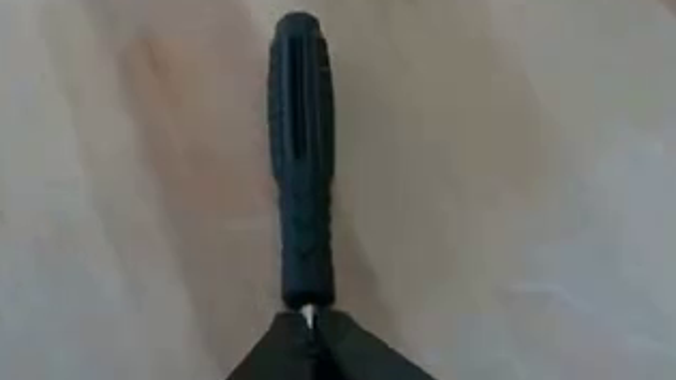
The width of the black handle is 1 centimetre.
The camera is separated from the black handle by 12 centimetres.
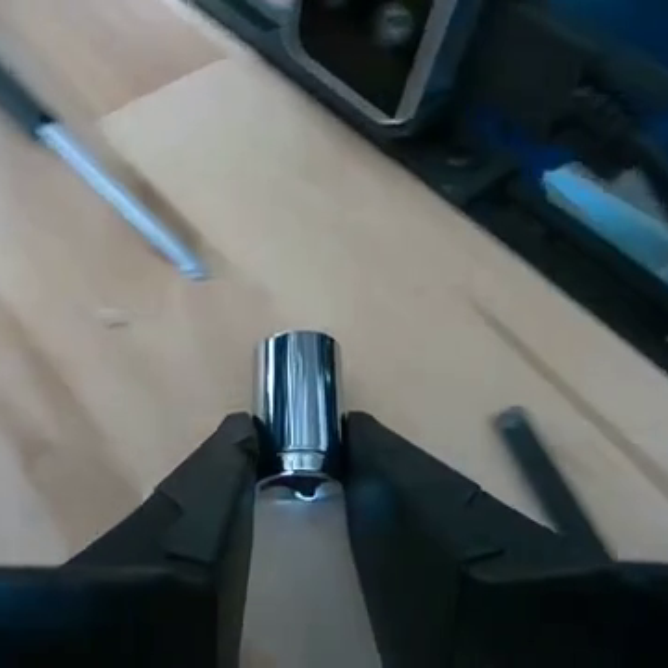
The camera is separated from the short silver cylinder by 9 centimetres.
